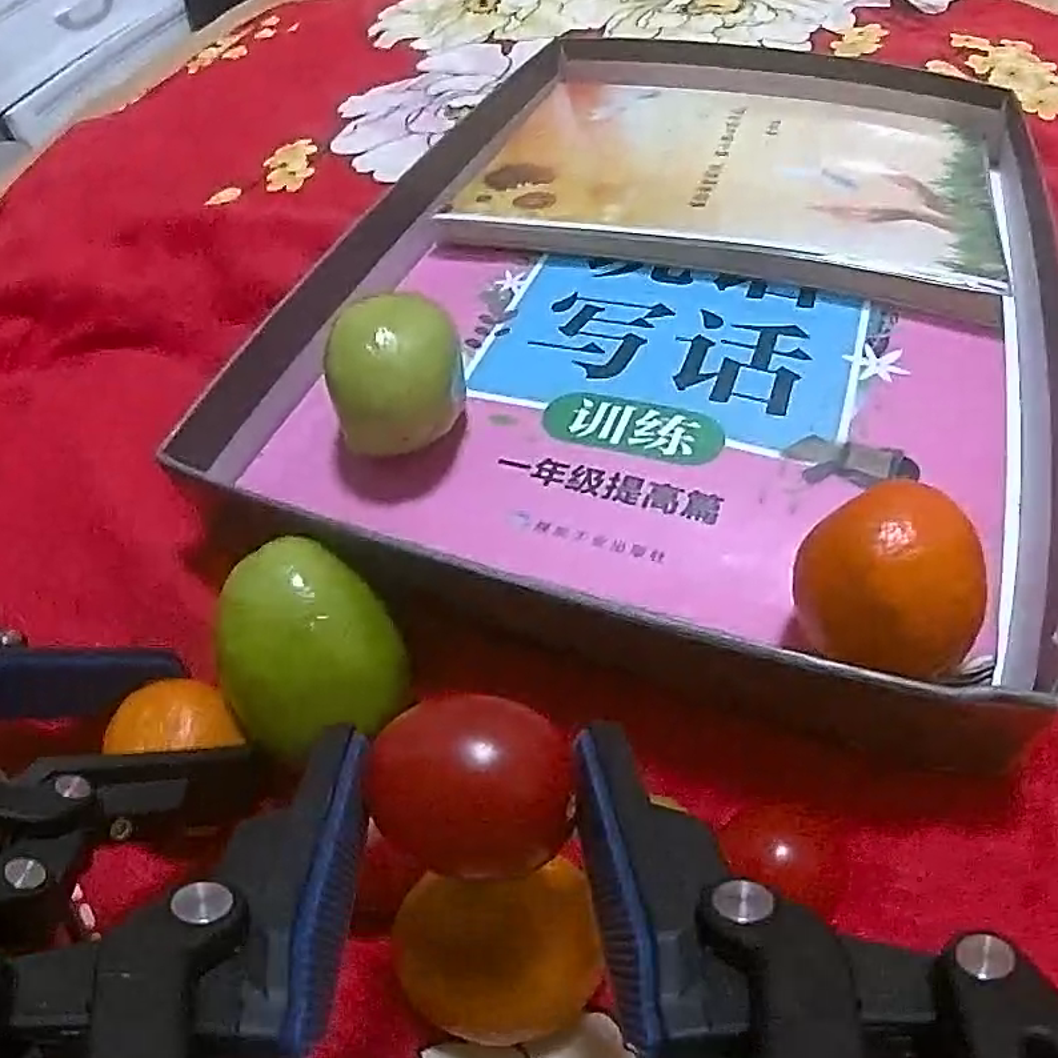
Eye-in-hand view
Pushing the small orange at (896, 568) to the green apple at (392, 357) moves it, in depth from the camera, farther
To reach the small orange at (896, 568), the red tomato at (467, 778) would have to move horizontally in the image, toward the right.
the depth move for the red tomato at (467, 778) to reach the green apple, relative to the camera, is farther
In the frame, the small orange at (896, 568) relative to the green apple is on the right.
